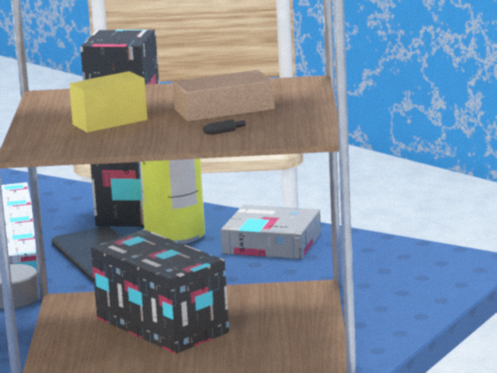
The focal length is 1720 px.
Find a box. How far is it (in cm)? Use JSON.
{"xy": [161, 290], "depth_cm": 158.6}
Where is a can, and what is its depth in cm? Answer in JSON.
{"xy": [173, 199], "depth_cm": 184.8}
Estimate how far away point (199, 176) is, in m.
1.862
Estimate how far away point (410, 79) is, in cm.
453.1
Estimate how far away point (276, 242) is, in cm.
181.9
